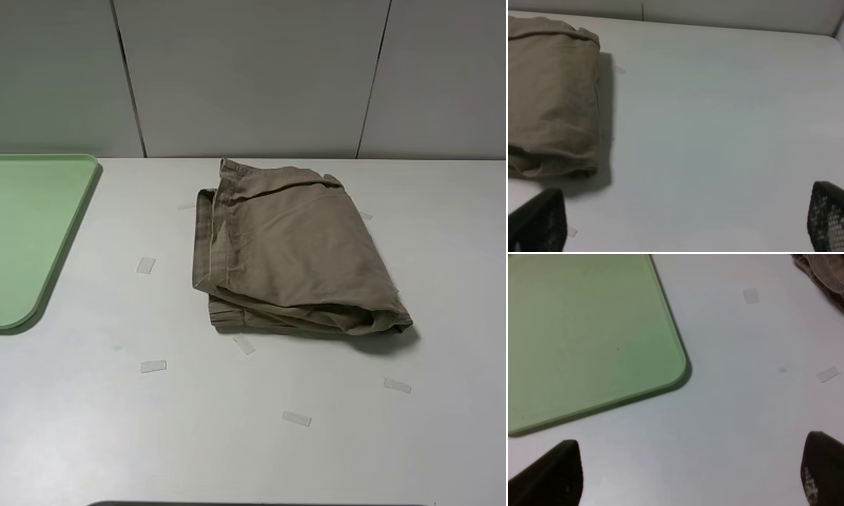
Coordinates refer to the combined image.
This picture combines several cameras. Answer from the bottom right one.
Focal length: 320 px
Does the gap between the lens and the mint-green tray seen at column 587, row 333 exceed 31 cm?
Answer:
yes
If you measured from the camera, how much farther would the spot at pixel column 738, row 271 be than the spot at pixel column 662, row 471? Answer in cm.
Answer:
14.7 cm
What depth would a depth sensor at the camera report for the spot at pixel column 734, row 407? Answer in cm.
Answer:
37.6 cm
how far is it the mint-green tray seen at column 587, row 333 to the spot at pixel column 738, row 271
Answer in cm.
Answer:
24.7 cm
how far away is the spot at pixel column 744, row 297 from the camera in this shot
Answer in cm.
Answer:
46.3 cm
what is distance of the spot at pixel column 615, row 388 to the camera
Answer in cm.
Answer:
40.5 cm
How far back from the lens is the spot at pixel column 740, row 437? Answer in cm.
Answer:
35.6 cm
